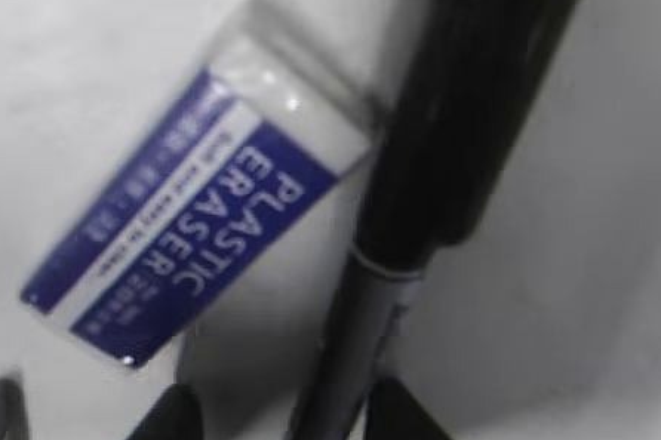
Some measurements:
Q: Is the blue-and-white eraser at (252, 142) too wide relative to a 2 inches gripper opening?
A: No
Q: If the black pen at (500, 12) stays put, which way does the blue-and-white eraser at (252, 142) go to reach it, right or left?
A: Right
Q: which way does the black pen at (500, 12) move in the image to get to the blue-and-white eraser at (252, 142), up or down?
A: Down
